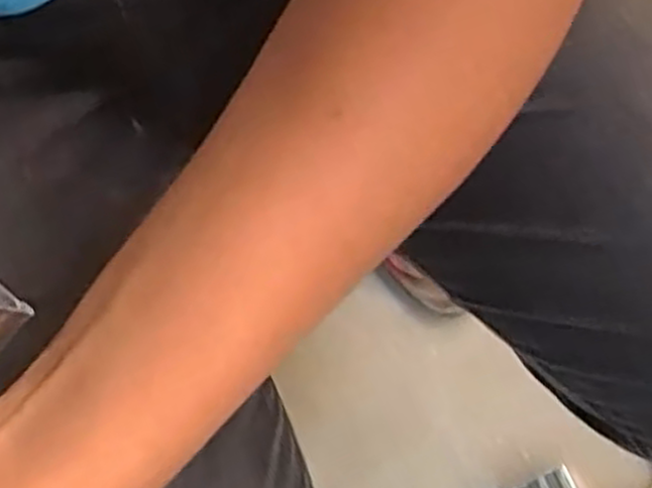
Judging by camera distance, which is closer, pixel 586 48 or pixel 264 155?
pixel 264 155

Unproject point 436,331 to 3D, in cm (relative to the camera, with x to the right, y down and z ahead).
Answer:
(8.1, 6.4, 58.3)

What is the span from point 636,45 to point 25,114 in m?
0.220

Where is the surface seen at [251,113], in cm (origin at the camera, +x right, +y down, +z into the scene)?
(-2.0, -3.6, 21.9)

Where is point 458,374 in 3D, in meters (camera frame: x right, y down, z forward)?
(0.096, 0.095, 0.573)

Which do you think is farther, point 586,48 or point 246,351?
point 586,48

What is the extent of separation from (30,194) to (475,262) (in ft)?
0.527

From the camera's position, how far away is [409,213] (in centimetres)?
21.2

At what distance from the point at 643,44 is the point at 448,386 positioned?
1.135 ft

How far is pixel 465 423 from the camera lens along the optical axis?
0.562 metres

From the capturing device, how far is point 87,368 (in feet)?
0.582

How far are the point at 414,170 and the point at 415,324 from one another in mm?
389

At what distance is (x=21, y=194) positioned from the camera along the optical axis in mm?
281

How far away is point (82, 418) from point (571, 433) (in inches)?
17.67

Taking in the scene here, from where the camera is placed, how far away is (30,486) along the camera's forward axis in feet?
0.531

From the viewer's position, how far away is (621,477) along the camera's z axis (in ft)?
1.761

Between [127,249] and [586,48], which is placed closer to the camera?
[127,249]

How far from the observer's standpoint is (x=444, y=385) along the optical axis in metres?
0.573

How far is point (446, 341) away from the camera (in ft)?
1.905

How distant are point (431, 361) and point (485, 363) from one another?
0.039 meters

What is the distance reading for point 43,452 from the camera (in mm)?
166
